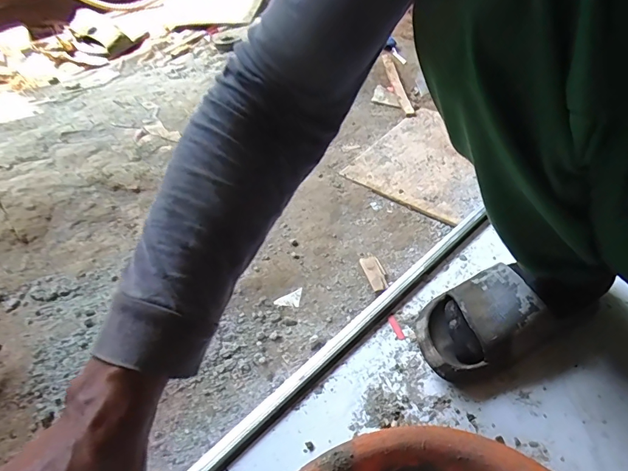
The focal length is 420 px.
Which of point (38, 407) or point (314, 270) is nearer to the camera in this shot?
point (38, 407)

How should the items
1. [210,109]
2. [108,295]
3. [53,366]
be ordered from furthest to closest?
[108,295] → [53,366] → [210,109]

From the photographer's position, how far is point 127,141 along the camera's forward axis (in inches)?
35.01

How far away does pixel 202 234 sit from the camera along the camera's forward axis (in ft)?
0.968

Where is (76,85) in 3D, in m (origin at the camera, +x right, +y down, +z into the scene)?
(-0.692, -0.438, 1.412)

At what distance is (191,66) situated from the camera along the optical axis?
1.374 meters

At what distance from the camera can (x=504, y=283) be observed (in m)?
0.481

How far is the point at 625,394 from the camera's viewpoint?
1.437 ft

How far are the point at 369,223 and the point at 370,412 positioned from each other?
392 millimetres

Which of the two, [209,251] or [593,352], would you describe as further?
[593,352]

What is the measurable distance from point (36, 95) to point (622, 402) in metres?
1.592

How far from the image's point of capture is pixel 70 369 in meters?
0.571

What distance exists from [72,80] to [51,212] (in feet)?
2.834

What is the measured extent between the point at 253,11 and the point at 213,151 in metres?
1.627

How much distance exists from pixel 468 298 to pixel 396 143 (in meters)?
0.544

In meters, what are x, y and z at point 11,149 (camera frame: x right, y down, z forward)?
(-0.580, -0.162, 0.933)

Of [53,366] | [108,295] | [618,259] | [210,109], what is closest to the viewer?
[210,109]

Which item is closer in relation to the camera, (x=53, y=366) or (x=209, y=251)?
(x=209, y=251)

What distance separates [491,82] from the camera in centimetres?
23.1

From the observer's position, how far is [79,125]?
977mm

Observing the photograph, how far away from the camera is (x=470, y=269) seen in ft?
1.914

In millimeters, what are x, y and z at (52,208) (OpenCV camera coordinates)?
(-418, -38, 759)

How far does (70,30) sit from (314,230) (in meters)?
1.304
